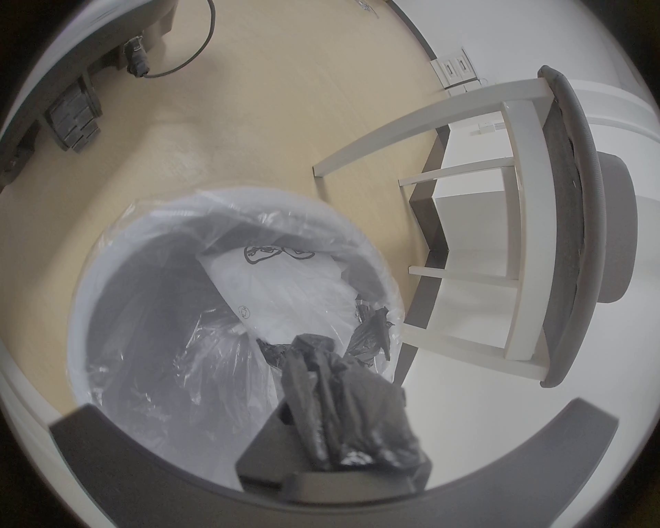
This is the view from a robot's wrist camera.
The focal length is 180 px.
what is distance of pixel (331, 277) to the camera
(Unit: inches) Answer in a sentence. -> Pixel (331, 277) lies at roughly 4.2 inches from the camera.
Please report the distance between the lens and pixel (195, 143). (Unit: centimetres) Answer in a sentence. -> In this image, the depth of pixel (195, 143) is roughly 21.4 centimetres.
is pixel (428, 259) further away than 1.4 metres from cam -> nope
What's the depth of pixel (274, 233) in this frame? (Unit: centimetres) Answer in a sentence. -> Pixel (274, 233) appears at a camera distance of 9.2 centimetres.
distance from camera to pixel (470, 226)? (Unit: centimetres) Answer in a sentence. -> In this image, the depth of pixel (470, 226) is roughly 55.8 centimetres.
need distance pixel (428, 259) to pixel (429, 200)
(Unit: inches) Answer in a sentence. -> The actual distance between pixel (428, 259) and pixel (429, 200) is close to 11.4 inches.
